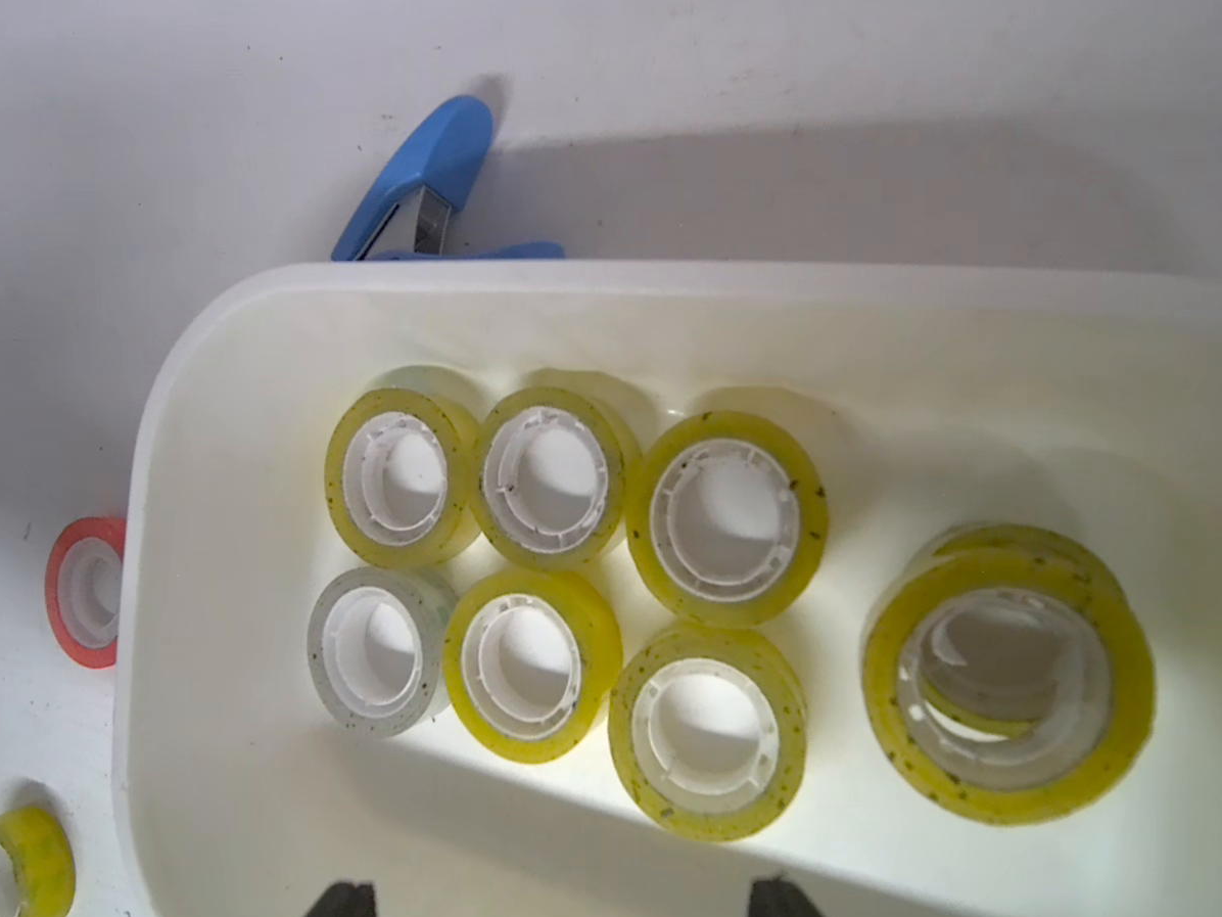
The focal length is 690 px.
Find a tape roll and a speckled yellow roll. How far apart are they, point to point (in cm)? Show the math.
Tape roll: pixel (706, 716), depth ≈ 18.7 cm
Speckled yellow roll: pixel (535, 630), depth ≈ 20.2 cm
Difference in the image plane ≈ 5.1 cm
Depth difference = 20.2 − 18.7 = 1.5 cm
Straight-line distance = √(difference in the image plane² + depth difference²) = √(5.1² + 1.5²) = 5.3 cm
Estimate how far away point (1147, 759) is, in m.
0.152
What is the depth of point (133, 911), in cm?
26.6
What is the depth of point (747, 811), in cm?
16.7
